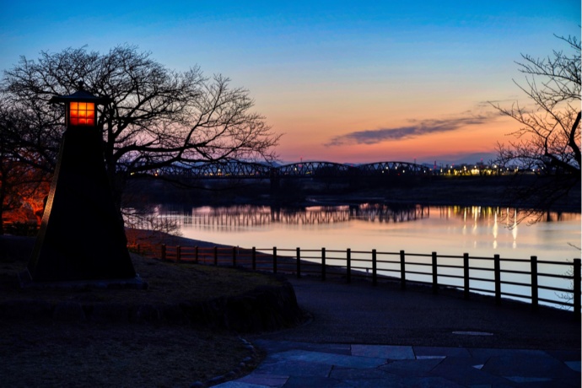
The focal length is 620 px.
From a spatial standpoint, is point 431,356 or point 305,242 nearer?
point 431,356

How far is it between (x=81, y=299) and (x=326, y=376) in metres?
4.75

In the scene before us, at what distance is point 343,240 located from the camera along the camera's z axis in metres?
51.5

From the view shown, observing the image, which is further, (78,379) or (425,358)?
(425,358)

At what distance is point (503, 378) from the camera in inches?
269

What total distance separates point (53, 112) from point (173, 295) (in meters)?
9.86

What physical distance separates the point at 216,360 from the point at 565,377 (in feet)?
13.2

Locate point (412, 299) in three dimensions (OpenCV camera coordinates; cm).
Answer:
(312, 273, 1589)

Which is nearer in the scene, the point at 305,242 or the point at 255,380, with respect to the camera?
the point at 255,380

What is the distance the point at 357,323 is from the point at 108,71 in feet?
38.1

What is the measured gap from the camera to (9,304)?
8.66 metres

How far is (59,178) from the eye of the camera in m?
11.4

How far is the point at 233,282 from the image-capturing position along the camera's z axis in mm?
13773

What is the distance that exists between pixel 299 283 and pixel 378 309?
562 centimetres

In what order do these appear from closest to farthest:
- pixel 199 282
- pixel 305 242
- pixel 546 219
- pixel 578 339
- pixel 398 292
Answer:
pixel 578 339
pixel 199 282
pixel 398 292
pixel 305 242
pixel 546 219

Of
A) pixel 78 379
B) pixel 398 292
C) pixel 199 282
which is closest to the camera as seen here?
pixel 78 379

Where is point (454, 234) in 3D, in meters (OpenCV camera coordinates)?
(14.76, 3.62, 55.75)

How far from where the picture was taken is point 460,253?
41.4 metres

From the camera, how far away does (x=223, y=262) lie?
30.4m

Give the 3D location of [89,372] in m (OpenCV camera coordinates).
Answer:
(-2.11, 1.87, 6.48)

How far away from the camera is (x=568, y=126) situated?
426 inches

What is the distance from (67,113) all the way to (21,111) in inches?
322

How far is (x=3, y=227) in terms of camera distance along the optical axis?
2631 centimetres
